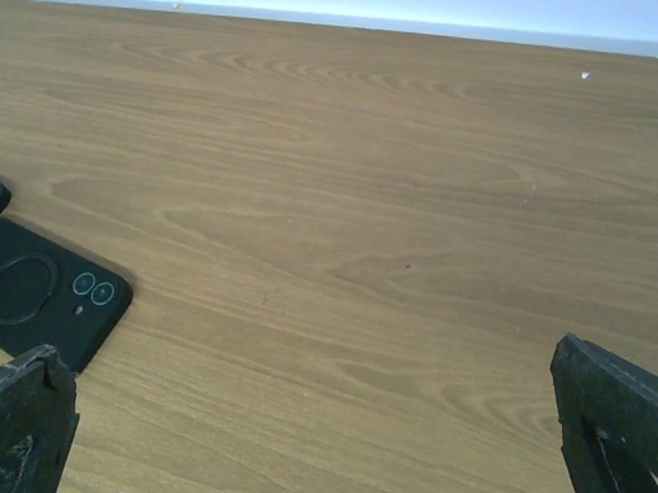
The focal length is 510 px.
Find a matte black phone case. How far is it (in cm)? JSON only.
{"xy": [11, 282], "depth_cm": 35.2}
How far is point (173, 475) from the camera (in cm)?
27.6
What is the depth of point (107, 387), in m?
0.311
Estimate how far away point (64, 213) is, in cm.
39.4
